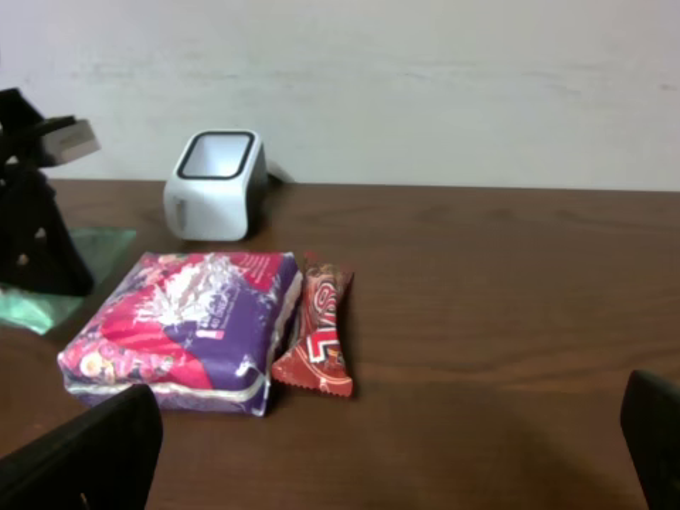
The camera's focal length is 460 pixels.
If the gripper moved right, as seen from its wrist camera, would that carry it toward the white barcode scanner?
no
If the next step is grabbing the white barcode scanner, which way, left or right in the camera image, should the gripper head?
left
